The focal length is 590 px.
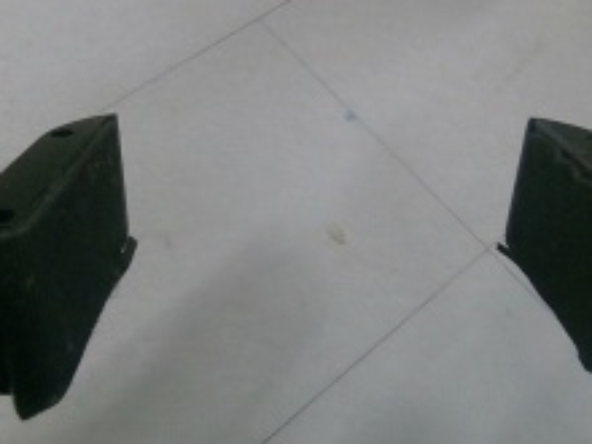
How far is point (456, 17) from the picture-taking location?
178 mm

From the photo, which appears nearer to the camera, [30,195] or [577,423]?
[30,195]

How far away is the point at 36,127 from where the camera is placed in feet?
0.50

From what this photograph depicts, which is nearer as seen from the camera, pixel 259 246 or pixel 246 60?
pixel 259 246

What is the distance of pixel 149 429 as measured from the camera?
125 mm

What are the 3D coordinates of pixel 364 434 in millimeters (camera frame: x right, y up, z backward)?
(15, -46, -127)

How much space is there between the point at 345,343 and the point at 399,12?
0.337 feet

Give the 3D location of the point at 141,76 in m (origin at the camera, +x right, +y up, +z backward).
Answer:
(-0.043, 0.041, -0.161)

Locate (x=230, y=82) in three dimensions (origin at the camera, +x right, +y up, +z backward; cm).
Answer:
(-1.9, 3.9, -16.3)

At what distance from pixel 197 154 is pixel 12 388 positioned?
0.281ft

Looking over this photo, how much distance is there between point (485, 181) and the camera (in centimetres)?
15.5

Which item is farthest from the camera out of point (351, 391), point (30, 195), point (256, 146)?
point (256, 146)

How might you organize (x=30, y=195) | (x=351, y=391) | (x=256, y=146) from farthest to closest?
(x=256, y=146), (x=351, y=391), (x=30, y=195)

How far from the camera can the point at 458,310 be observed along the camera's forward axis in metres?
0.14

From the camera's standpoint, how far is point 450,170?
15.6 cm

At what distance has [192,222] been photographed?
0.14 metres

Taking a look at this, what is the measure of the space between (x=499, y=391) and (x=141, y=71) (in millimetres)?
124

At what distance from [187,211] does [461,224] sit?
6.9 centimetres

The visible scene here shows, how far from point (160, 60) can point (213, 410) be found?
0.10 m

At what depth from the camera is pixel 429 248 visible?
0.480ft

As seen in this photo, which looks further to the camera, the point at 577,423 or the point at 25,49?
the point at 25,49

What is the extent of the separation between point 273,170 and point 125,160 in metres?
0.04

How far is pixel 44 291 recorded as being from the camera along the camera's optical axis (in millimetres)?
76
